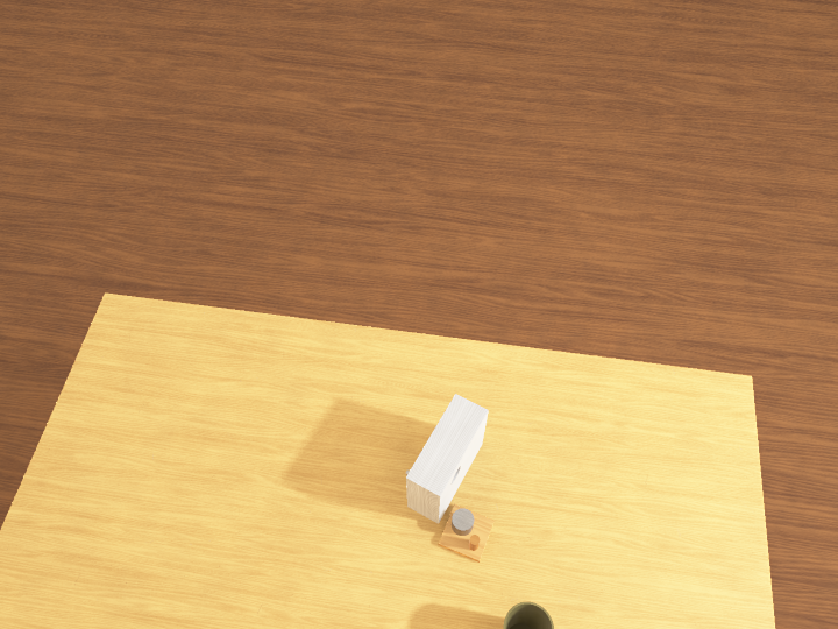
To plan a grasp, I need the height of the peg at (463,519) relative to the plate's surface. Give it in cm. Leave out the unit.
3.1

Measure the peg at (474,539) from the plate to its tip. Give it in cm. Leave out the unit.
3.4

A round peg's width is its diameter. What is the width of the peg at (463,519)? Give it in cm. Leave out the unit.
3.3

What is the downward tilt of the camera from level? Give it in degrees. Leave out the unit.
59

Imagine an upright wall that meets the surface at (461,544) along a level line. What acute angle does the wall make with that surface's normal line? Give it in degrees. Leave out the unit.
1

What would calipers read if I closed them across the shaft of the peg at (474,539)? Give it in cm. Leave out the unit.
1.5

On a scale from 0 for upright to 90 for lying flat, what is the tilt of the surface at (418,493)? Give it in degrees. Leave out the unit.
0

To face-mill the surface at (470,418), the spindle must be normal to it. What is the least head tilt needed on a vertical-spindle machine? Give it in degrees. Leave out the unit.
0

